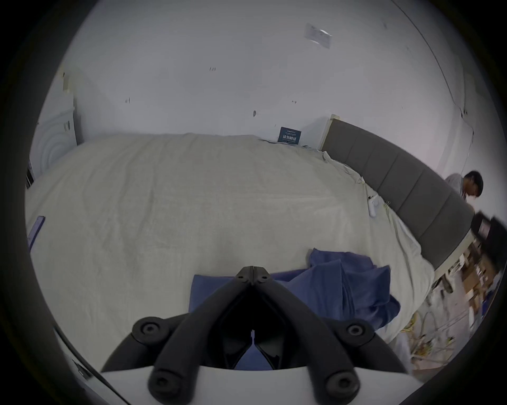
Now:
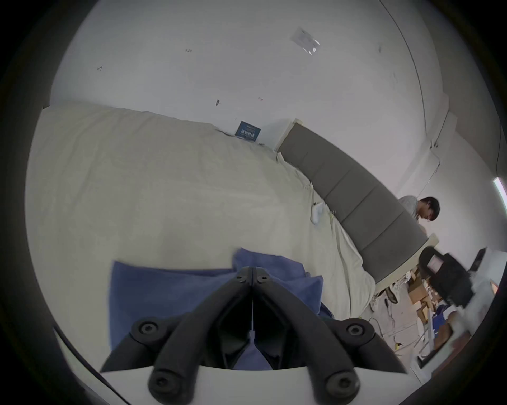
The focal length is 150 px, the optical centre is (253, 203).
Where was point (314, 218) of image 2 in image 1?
[372, 212]
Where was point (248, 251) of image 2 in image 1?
[320, 250]
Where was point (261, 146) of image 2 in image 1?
[305, 148]
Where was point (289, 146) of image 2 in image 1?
[332, 143]
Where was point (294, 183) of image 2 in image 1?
[346, 179]
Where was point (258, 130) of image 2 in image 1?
[299, 132]
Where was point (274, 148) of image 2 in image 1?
[318, 148]
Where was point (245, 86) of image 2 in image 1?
[276, 93]
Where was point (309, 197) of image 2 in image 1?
[363, 191]
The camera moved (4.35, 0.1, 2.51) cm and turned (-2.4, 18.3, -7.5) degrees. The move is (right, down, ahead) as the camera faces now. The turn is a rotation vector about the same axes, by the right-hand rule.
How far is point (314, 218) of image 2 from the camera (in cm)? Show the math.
In image 1: (372, 212)
Lens distortion: too large to triangulate
Depth by eye ≈ 56.5 cm
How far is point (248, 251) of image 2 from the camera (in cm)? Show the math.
In image 1: (320, 250)
Lens distortion: too large to triangulate
Depth by eye ≈ 32.3 cm
